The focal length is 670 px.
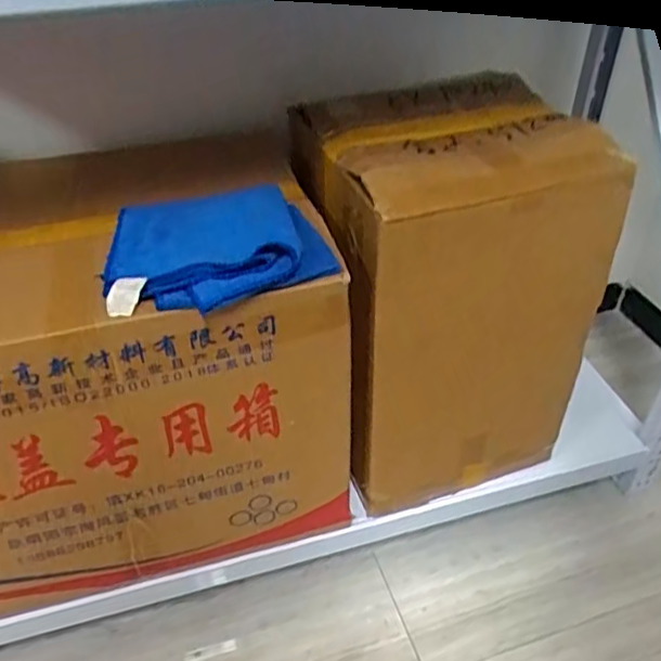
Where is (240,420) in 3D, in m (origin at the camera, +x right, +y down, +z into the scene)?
(-0.104, 0.104, 0.766)

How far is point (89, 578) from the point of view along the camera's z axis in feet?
2.917

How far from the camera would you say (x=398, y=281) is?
718mm

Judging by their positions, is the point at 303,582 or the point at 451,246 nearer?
the point at 451,246

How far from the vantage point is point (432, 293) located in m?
0.751

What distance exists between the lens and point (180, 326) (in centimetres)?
65.1

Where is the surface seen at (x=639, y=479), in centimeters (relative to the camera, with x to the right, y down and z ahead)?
(54.2, 26.1, 117.1)

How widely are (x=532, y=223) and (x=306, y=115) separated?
0.941 feet

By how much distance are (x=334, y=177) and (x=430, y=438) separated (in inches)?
15.02

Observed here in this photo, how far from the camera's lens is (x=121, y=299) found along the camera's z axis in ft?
2.142

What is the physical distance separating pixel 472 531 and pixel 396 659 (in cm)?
24.3

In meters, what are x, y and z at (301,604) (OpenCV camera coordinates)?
(-0.045, 0.431, 1.053)

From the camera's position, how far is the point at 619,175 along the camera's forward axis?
736 millimetres

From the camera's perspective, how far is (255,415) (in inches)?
30.22

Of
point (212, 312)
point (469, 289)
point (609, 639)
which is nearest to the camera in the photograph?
point (212, 312)

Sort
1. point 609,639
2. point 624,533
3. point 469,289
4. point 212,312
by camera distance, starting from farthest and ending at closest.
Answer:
1. point 624,533
2. point 609,639
3. point 469,289
4. point 212,312

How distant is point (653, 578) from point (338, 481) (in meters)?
0.572

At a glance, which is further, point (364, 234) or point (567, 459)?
point (567, 459)

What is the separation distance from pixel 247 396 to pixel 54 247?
0.922 feet

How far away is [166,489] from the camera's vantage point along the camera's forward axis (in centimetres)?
80.6

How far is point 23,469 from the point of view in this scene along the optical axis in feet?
2.389

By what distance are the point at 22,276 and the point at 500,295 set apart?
1.827 ft
